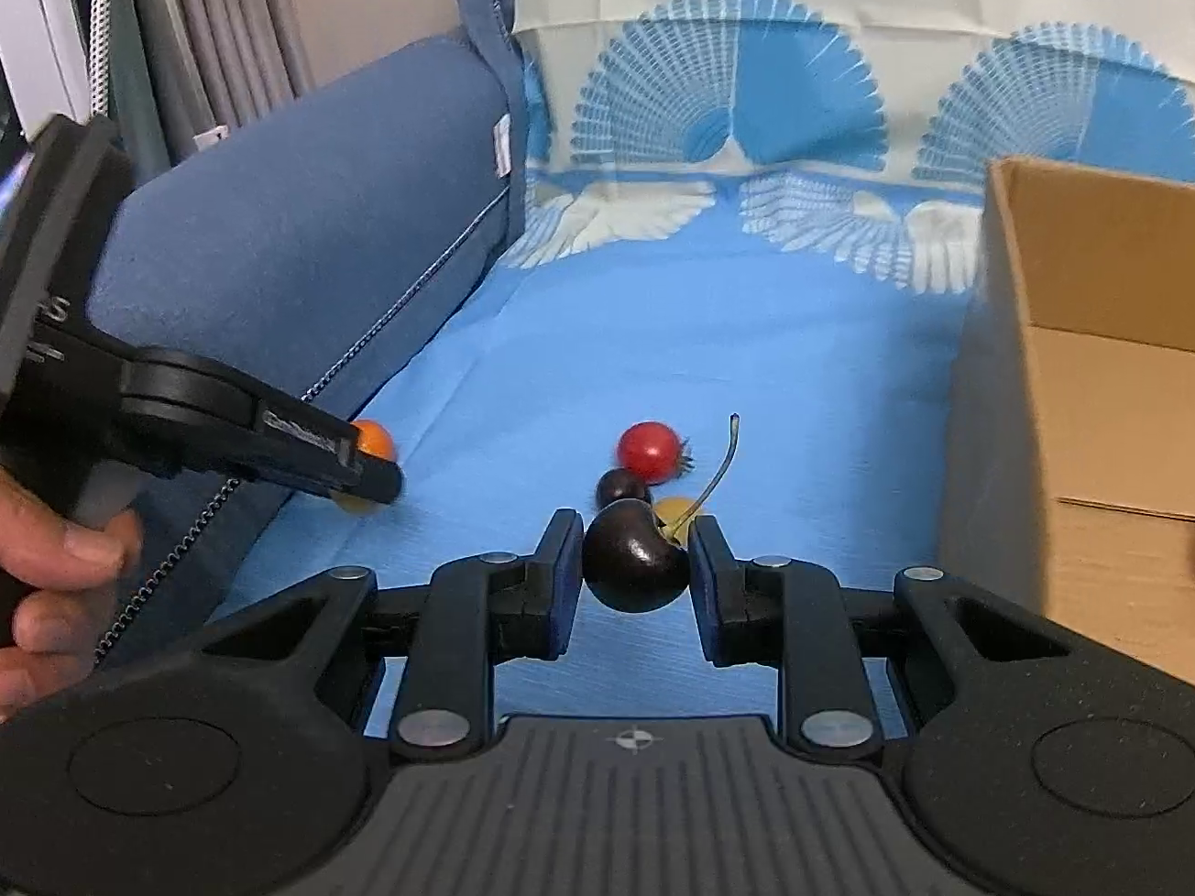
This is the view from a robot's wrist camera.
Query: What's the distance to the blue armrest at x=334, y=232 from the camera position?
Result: 0.398 m
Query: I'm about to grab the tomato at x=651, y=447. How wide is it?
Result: 0.033 m
